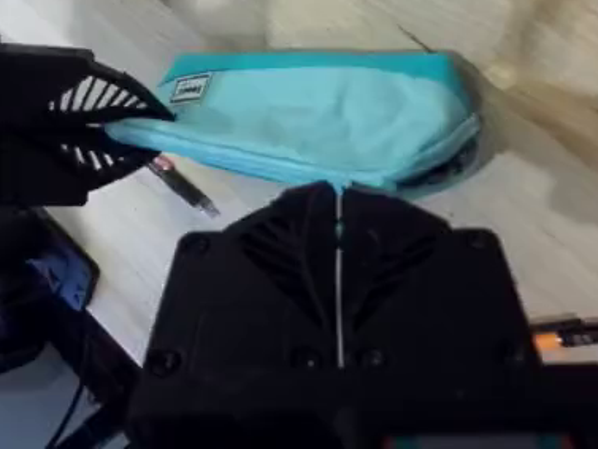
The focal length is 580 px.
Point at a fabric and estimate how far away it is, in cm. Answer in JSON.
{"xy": [346, 118], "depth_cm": 29.3}
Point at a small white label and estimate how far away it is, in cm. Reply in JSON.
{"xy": [191, 84], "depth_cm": 36.5}
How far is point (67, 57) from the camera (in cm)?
31.2
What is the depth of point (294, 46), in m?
0.370
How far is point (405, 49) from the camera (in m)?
0.331
